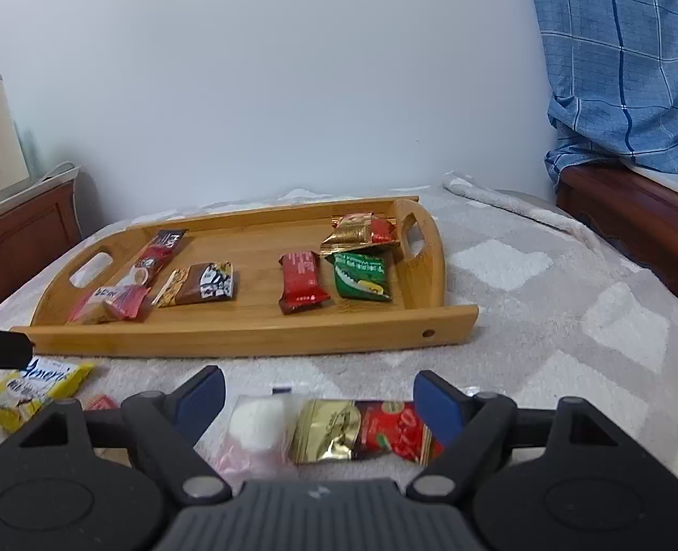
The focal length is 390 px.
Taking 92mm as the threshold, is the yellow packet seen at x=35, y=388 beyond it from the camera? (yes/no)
Yes

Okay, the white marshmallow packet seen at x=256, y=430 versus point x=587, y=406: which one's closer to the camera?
point x=587, y=406

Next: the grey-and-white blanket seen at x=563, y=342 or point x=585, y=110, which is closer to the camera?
grey-and-white blanket seen at x=563, y=342

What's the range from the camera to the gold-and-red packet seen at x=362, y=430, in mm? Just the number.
186

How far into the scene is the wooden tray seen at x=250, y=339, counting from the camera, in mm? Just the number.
244

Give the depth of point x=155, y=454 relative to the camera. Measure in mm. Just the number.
64

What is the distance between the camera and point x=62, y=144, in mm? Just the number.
685

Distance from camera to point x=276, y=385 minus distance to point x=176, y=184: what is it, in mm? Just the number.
-492

